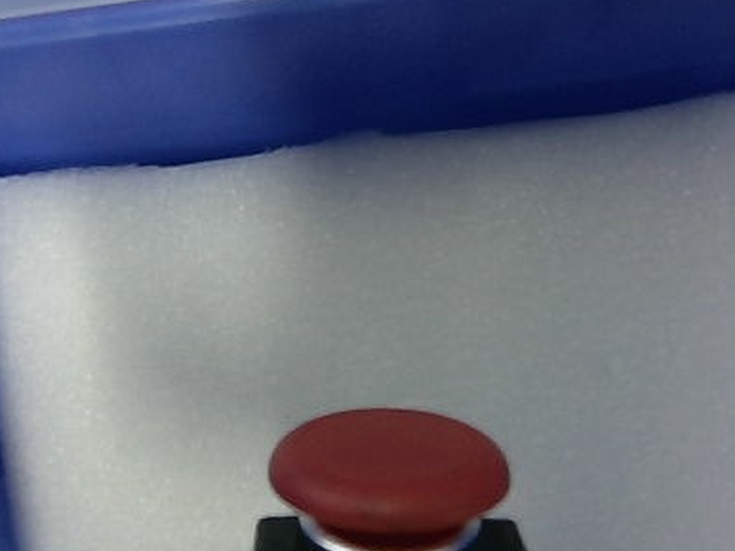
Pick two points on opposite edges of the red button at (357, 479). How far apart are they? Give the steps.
Real size ≈ 3.8 cm
Edge pixels: (271, 479), (509, 479)
Size in the image = 509 − 271 = 238 px
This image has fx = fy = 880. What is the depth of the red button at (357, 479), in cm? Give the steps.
Distance from the camera = focal length × real size ÷ size in the image = 880 × 3.8 ÷ 238 = 14.1 cm
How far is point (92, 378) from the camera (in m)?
0.186
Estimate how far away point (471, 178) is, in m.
0.183
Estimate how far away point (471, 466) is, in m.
0.141
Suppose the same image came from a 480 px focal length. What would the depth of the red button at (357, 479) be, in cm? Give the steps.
Distance from the camera = focal length × real size ÷ size in the image = 480 × 3.8 ÷ 238 = 7.7 cm
